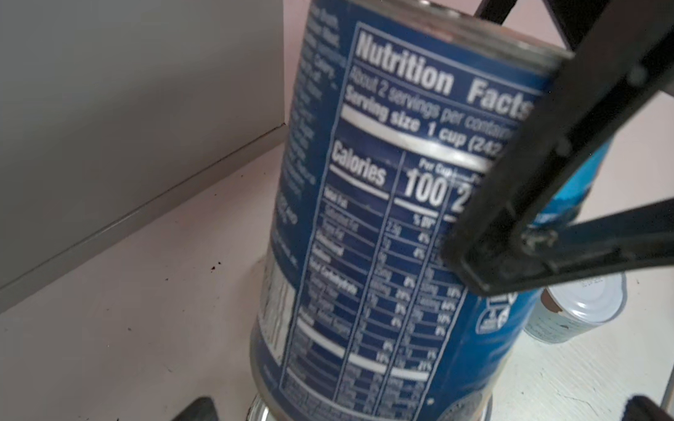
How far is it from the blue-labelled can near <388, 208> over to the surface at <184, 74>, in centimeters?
I'd say 22.1 centimeters.
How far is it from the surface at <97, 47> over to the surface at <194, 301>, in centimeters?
I'd say 17.0 centimeters.
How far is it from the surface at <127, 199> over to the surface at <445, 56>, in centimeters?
I'd say 29.5 centimeters.
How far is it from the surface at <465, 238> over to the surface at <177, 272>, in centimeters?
I'd say 29.3 centimeters.
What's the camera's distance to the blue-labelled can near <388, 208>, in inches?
Around 3.4 inches.
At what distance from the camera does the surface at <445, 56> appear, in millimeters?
Close to 70 millimeters.
